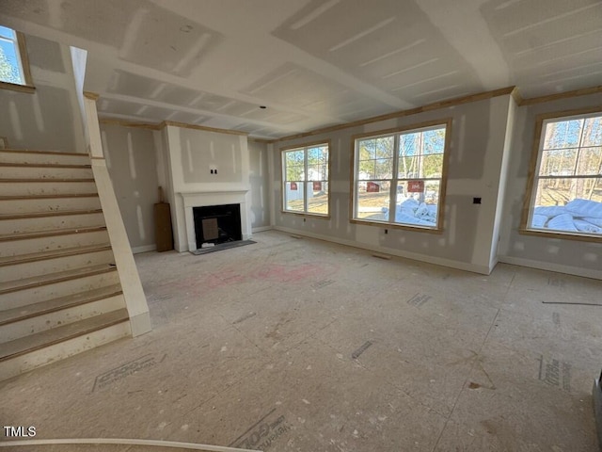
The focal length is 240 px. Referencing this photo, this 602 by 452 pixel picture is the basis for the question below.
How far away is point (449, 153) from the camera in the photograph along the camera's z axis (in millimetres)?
3889

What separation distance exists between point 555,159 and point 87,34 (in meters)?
5.83

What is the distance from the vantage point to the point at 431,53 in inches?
92.1

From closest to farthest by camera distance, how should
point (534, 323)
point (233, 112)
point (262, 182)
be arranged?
point (534, 323)
point (233, 112)
point (262, 182)

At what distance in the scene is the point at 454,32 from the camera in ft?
6.62

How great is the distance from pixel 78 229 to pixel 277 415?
2.81 meters

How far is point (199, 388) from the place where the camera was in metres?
1.70

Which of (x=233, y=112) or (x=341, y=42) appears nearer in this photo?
(x=341, y=42)

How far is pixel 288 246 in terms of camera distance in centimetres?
549

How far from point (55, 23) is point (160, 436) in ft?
9.89

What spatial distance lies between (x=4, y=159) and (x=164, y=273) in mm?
2271

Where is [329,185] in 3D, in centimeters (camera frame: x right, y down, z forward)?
(68, -95, 571)

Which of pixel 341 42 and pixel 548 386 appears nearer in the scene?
pixel 548 386

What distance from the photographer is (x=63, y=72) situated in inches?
168

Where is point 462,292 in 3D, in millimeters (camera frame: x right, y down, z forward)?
(2089, 859, 3123)

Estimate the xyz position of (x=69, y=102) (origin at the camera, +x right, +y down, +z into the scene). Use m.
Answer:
(-4.16, -2.22, 4.32)

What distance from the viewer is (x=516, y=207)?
3928mm

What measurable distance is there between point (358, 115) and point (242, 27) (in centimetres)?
304

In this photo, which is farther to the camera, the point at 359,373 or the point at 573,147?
the point at 573,147

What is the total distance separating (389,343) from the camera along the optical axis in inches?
85.0

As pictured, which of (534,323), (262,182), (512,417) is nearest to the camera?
(512,417)

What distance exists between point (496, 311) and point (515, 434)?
5.31ft

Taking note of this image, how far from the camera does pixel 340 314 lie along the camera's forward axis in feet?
8.68
